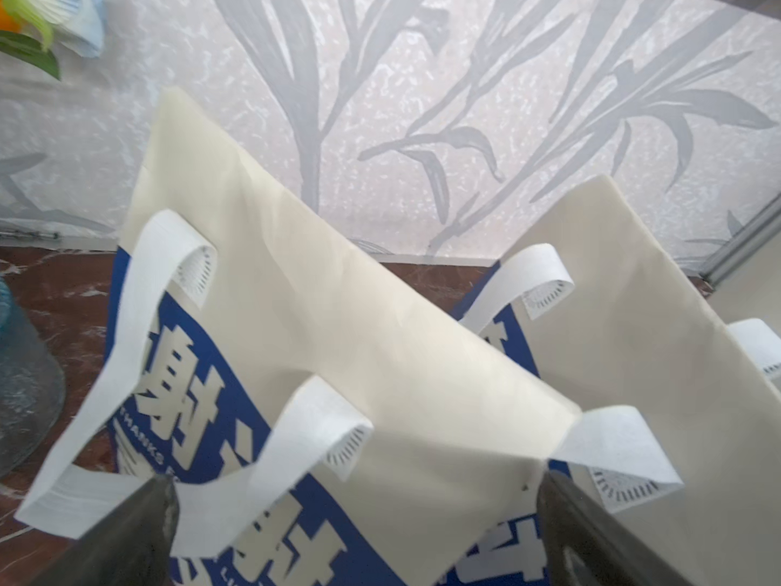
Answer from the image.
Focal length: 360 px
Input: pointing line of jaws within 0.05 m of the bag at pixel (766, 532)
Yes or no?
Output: No
